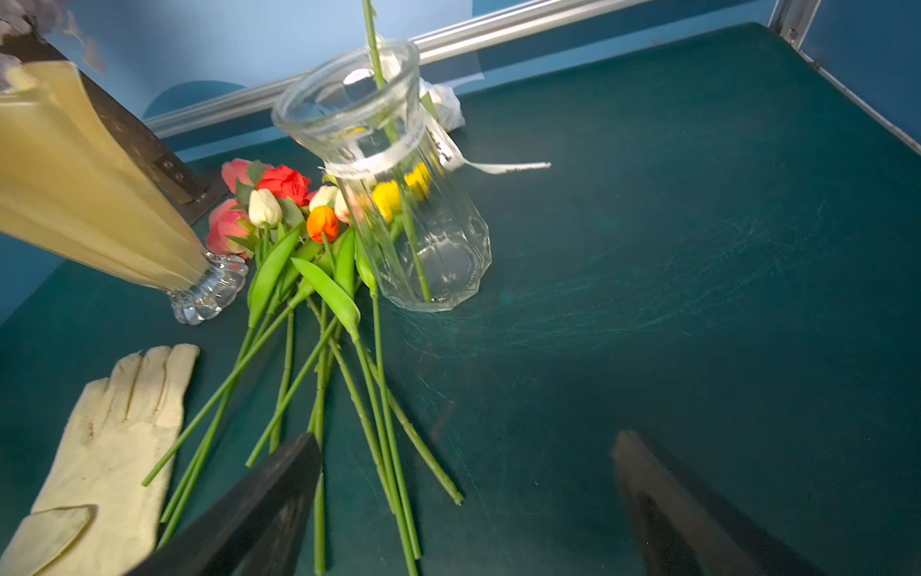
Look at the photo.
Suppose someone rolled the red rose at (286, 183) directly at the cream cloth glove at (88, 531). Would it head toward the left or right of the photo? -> left
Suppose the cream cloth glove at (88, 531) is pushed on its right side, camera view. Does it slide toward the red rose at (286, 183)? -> no
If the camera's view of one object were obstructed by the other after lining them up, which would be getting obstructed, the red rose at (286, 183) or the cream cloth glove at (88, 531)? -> the red rose
